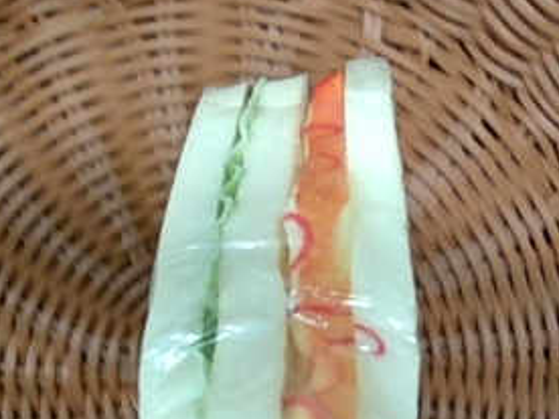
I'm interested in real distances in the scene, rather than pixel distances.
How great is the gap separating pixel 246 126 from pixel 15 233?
8.9cm

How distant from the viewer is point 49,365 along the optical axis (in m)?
0.222

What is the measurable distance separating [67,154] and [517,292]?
0.130 meters

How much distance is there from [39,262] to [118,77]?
55 millimetres

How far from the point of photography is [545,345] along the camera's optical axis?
21.8cm

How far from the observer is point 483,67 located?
0.213m

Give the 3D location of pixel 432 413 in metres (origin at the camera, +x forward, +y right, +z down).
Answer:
(0.219, 0.044, 0.059)

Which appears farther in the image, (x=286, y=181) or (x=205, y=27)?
(x=205, y=27)

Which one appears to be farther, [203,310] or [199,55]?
[199,55]

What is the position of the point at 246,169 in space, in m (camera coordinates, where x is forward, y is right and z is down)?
(0.157, -0.006, -0.008)

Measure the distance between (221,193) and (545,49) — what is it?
96 millimetres

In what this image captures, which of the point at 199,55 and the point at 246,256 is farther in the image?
the point at 199,55

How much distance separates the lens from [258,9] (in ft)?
0.707

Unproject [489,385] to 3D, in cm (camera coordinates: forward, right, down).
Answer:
(21.9, 6.0, 5.1)

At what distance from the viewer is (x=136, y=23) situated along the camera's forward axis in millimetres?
218

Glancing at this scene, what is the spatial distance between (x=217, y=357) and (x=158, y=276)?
0.021 meters

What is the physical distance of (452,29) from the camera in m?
0.211

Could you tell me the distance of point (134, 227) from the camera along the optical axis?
8.68 inches

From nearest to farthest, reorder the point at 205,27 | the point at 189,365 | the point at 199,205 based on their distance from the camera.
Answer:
1. the point at 189,365
2. the point at 199,205
3. the point at 205,27

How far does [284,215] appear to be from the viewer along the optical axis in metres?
0.149

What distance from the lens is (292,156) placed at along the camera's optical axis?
15.7 cm

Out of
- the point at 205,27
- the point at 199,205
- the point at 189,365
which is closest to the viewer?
the point at 189,365
